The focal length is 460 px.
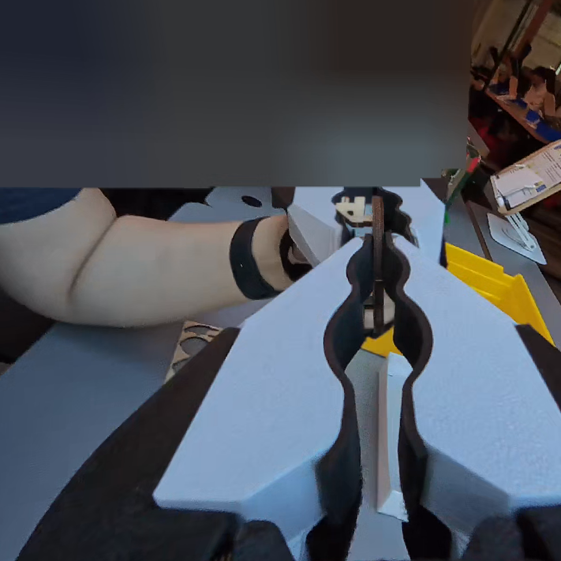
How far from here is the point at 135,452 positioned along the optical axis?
78 mm

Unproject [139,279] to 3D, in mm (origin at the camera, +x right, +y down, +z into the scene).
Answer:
(-105, 0, 411)

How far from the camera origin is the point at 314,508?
0.237 ft

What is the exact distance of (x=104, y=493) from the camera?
7.2cm

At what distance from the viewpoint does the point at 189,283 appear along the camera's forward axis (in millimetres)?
400

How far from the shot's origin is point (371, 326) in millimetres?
154

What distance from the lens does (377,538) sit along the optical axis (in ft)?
1.264

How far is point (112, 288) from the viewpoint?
41.8 cm

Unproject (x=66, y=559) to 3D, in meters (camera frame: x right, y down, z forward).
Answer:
(-0.025, 0.035, 0.065)

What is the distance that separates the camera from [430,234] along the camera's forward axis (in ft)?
0.605

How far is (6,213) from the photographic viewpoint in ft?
1.264
